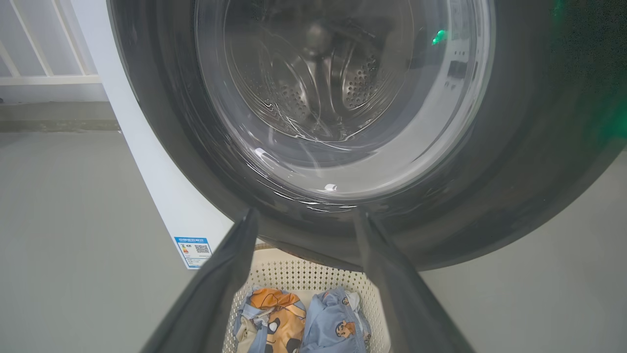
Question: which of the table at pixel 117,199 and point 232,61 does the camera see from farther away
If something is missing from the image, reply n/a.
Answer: n/a

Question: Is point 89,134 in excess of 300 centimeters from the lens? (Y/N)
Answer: N

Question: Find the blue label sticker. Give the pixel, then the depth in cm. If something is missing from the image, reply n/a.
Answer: 194,250, 52 centimeters

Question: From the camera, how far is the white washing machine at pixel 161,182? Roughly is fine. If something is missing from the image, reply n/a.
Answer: Depth: 41 centimeters.

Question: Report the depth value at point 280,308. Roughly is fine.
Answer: 46 centimeters or so.

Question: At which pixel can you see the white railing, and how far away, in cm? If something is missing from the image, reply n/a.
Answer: 49,76, 99 centimeters

